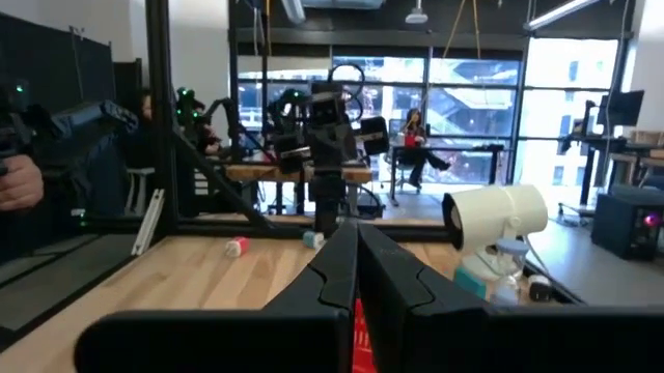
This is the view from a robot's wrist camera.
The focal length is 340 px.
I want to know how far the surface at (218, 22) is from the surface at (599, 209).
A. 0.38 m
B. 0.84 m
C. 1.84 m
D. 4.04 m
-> D
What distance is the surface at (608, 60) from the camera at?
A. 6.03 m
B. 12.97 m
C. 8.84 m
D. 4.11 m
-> D
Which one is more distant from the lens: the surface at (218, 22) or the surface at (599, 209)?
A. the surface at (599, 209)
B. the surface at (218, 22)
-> B
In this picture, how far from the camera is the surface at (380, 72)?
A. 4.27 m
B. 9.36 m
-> A
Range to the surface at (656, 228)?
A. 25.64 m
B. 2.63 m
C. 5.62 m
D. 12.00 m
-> B
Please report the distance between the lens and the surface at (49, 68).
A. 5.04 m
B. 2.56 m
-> B
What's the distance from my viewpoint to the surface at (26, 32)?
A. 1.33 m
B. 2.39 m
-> B
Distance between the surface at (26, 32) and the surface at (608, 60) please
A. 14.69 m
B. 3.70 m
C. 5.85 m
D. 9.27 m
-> C
